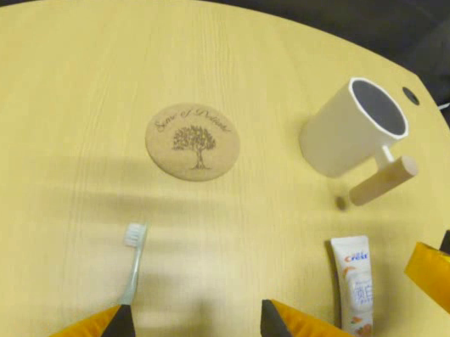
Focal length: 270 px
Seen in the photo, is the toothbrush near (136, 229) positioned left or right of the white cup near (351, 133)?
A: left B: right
A
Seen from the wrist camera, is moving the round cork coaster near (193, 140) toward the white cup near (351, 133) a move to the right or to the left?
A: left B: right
B
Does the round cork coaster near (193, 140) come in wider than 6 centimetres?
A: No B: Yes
B
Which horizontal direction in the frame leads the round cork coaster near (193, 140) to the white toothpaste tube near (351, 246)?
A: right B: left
A
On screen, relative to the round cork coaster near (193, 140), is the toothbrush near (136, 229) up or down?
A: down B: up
A
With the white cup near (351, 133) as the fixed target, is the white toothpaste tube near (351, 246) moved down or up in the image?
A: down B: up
B
